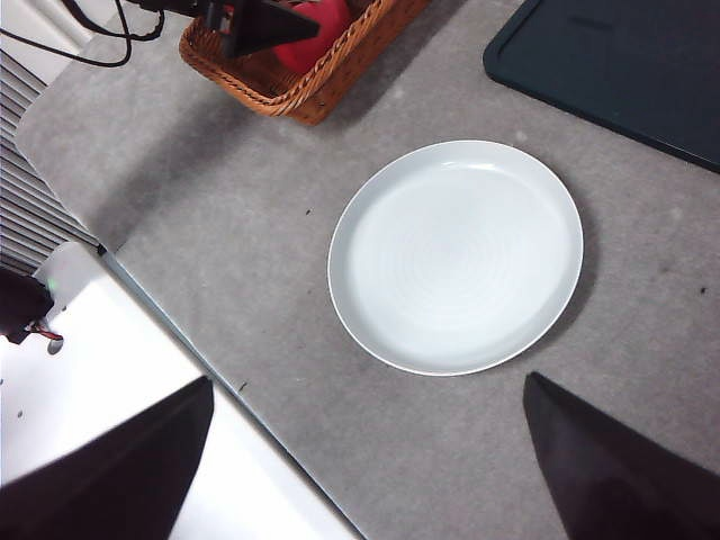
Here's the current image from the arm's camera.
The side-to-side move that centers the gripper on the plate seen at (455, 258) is 6 centimeters right.
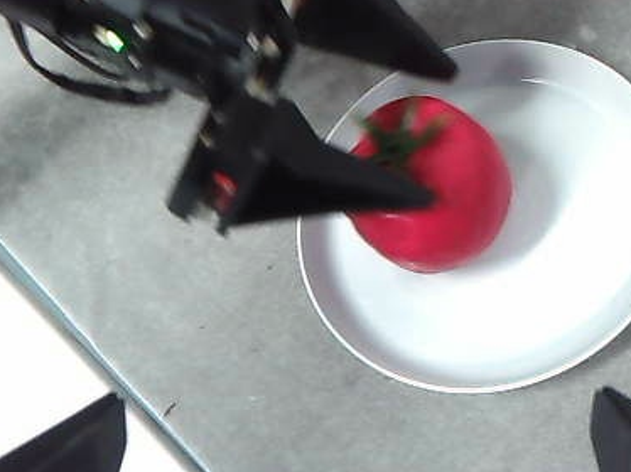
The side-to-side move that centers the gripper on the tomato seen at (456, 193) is 4 centimeters right.
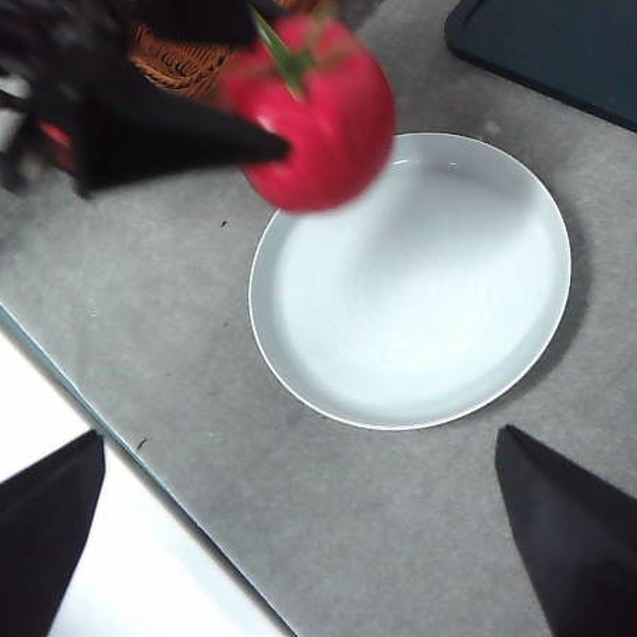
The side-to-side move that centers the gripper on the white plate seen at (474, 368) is 9 centimeters right.
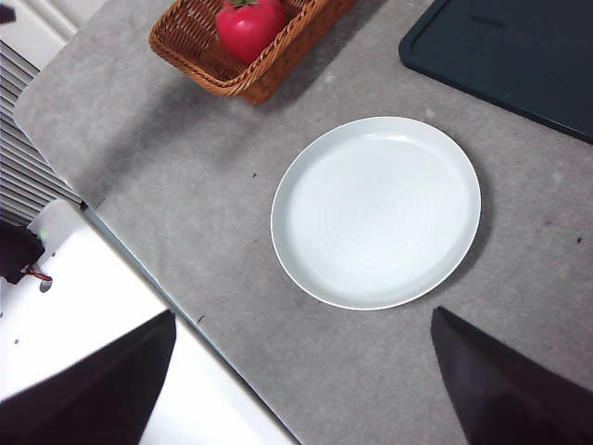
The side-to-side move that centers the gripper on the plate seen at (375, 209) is 7 centimeters right.
